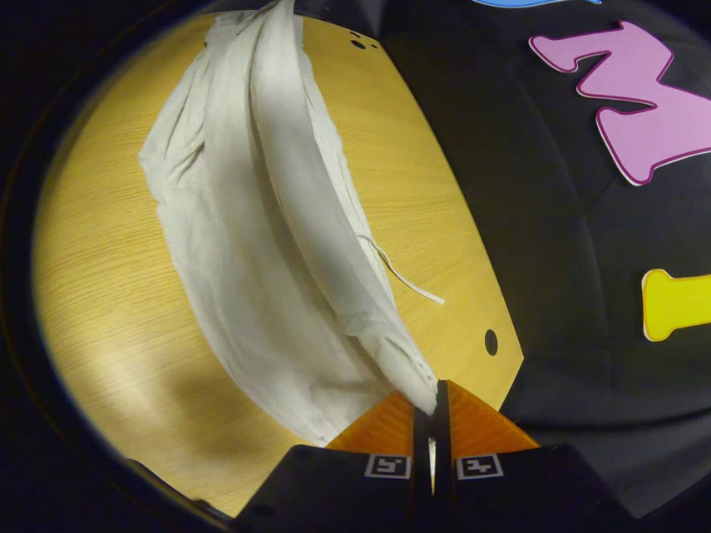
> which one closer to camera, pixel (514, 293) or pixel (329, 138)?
Pixel (329, 138)
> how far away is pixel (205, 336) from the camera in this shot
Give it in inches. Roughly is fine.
7in
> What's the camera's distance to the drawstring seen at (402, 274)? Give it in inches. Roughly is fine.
14in
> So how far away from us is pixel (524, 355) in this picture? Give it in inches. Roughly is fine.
20in
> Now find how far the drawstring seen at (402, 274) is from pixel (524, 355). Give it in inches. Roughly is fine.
18in
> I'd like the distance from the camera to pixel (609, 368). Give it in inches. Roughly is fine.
12in
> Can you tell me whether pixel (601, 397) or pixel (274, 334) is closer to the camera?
Pixel (274, 334)
